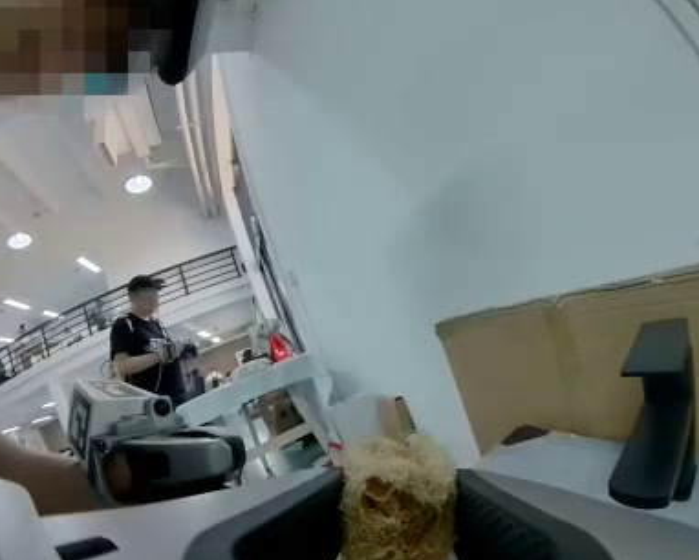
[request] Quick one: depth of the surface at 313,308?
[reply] Somewhere near 159.7 centimeters.
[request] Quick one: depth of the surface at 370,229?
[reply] Somewhere near 77.1 centimeters.
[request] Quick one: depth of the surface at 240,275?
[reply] Somewhere near 678.4 centimeters.
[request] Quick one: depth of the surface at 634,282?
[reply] Somewhere near 20.3 centimeters.
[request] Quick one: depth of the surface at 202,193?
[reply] Somewhere near 603.8 centimeters.
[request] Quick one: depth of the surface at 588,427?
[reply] Somewhere near 25.7 centimeters.
